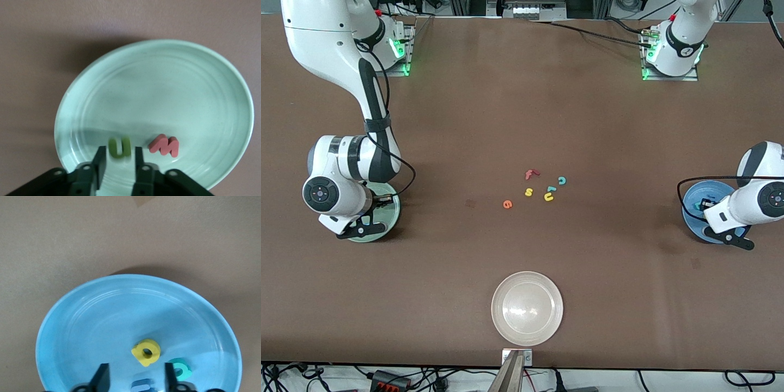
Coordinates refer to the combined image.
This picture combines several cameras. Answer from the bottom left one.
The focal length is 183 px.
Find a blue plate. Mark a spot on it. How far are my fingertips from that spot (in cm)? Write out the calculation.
Where the fingertips would meet: pixel (137, 372), depth: about 16.4 cm
Blue plate: pixel (91, 325), depth: about 18.1 cm
Forward = object depth - fingertip depth = 18.1 - 16.4 = 1.7 cm
Right of the fingertips: about -4.6 cm
Down from the fingertips: about -4.1 cm
Distance = sqrt(forward^2 + right^2 + down^2) = sqrt(1.7^2 + (-4.6)^2 + (-4.1)^2) = 6.4 cm
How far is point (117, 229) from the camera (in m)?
0.15
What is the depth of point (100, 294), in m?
0.16
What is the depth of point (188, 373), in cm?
18.6
